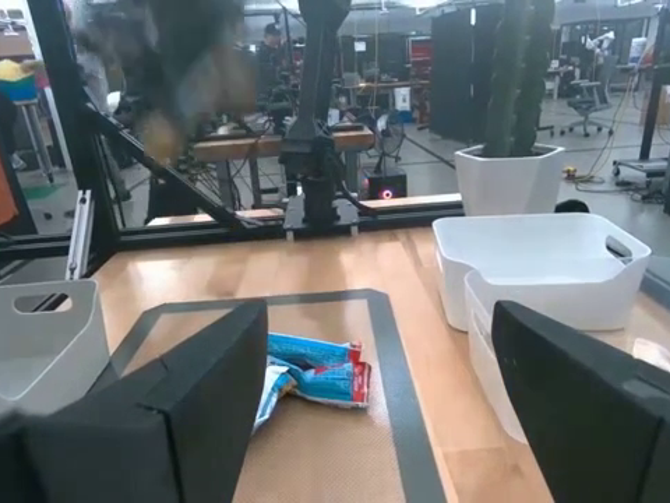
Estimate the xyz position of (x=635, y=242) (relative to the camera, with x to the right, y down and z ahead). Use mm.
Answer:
(305, -9, 449)

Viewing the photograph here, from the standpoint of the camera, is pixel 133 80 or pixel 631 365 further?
pixel 133 80

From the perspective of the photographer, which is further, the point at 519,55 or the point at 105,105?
the point at 105,105

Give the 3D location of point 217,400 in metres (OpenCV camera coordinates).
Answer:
(-0.019, 0.023, 0.072)

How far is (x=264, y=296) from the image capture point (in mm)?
580

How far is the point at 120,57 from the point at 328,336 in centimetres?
34.2

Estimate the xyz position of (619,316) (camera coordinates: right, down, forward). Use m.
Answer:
(0.282, 0.064, 0.440)

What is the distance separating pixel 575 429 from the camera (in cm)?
7.6

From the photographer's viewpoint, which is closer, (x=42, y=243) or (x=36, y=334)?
(x=36, y=334)

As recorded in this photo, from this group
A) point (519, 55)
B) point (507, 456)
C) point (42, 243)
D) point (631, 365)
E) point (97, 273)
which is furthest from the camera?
point (42, 243)

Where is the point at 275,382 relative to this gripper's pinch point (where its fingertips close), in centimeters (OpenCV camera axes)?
(-6.0, 8.8, 25.9)

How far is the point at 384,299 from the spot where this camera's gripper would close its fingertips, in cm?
44.2

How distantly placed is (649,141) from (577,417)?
4.730 metres

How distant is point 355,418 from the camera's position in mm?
363

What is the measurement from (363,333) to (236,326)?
1.320 ft

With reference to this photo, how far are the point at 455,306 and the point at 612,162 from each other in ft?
14.520

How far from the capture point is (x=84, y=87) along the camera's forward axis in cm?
68.9

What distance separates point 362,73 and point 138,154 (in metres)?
4.095

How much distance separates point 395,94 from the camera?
4.445 metres

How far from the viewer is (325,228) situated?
763mm

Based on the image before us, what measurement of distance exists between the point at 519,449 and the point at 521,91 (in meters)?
0.451

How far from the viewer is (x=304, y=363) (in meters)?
0.391

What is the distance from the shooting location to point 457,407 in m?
0.366

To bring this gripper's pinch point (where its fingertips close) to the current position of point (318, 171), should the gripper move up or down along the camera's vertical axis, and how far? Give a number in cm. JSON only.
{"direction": "up", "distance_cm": 14.7}

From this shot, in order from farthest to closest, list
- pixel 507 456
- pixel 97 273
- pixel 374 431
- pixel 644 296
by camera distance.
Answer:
pixel 97 273, pixel 644 296, pixel 374 431, pixel 507 456

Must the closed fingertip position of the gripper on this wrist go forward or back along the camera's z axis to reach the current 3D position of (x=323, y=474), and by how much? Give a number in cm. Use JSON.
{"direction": "forward", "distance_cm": 20.6}

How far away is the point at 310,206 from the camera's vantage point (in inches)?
30.05
